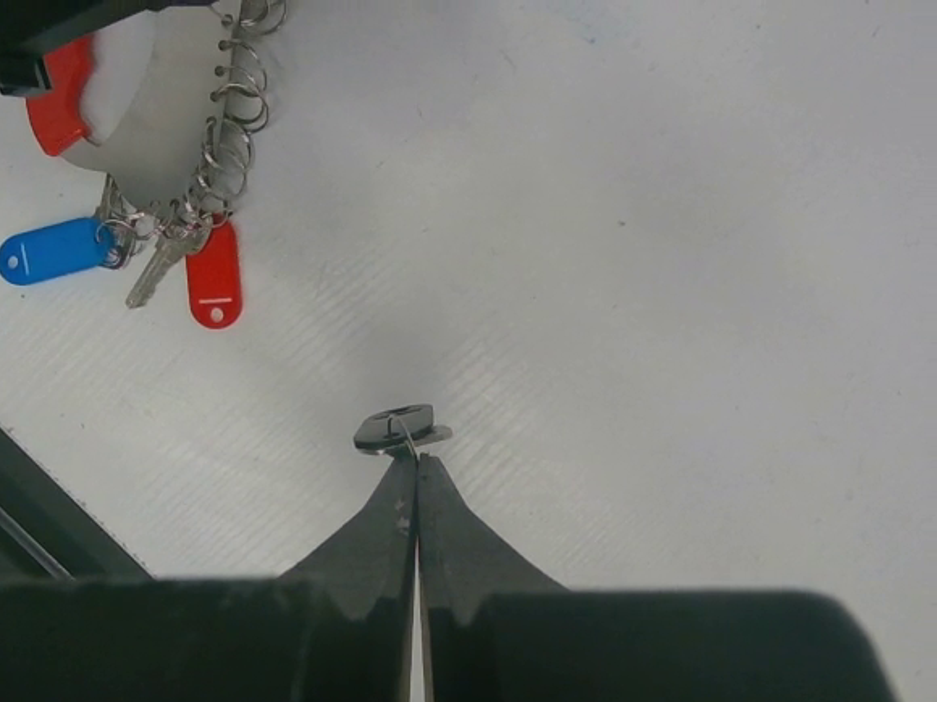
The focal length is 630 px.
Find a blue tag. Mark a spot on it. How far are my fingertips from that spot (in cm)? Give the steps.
Where the fingertips would meet: pixel (416, 470), depth ~ 14.9 cm
Blue tag: pixel (73, 246), depth ~ 25.8 cm
Ahead = object depth - fingertip depth = 25.8 - 14.9 = 10.9 cm
Right of the fingertips ~ -14.3 cm
Down from the fingertips ~ -8.0 cm
Distance = sqrt(ahead**2 + right**2 + down**2) = sqrt(10.9**2 + (-14.3)**2 + (-8.0)**2) = 19.7 cm
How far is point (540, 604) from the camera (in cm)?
3.3
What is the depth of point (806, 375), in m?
0.283
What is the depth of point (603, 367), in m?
0.278
